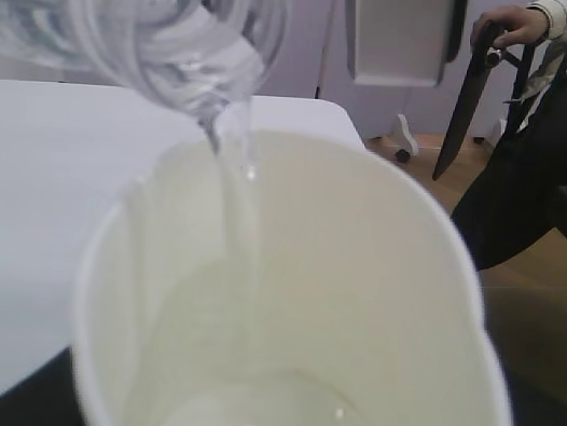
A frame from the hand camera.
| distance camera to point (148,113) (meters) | 0.44 |
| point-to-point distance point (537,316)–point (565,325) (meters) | 0.06 |
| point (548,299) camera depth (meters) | 1.28 |
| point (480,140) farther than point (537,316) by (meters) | 0.59 |
